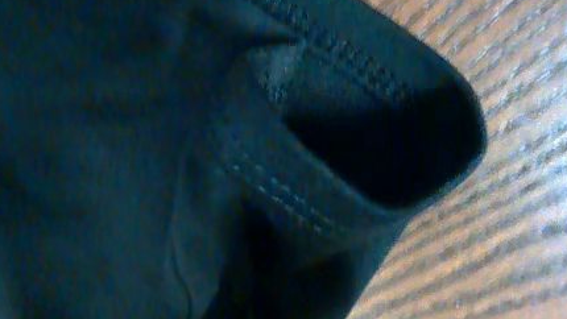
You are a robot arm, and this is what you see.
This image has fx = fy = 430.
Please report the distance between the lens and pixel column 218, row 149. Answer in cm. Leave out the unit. 9.1
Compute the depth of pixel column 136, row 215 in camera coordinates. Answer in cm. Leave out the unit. 10.2
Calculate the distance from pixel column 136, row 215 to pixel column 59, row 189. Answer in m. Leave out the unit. 0.023
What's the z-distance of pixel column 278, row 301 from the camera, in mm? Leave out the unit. 97
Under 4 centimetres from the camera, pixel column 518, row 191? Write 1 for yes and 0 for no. 0
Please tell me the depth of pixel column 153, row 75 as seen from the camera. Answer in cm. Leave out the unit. 9.0
